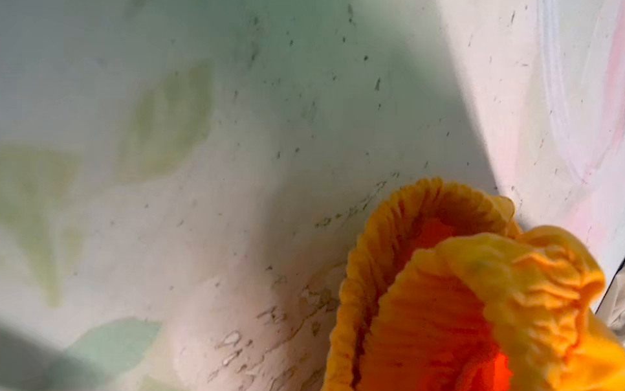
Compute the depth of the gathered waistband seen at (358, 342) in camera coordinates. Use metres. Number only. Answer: 0.123
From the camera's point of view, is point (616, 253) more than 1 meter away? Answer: no
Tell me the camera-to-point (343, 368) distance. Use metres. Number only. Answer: 0.119
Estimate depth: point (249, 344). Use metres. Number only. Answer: 0.136
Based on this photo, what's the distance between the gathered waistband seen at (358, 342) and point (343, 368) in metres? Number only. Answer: 0.008
